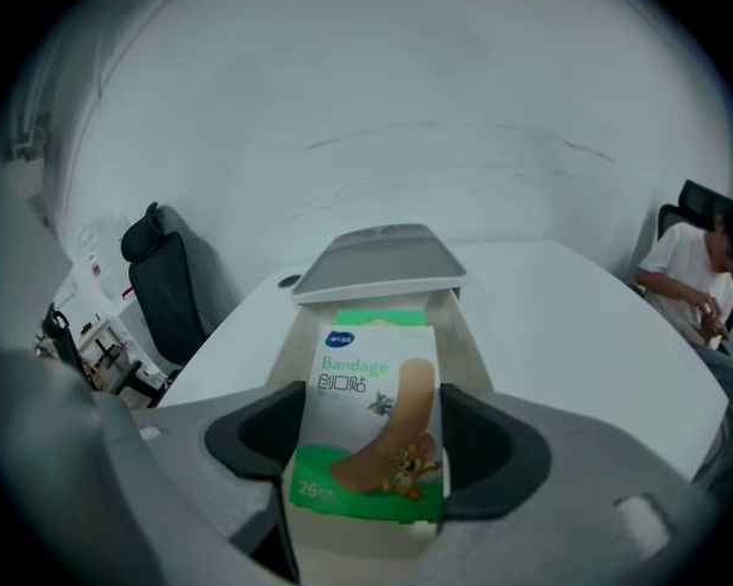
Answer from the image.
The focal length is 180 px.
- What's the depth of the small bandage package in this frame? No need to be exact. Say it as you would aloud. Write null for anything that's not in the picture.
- nine centimetres
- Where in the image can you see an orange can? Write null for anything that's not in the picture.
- null
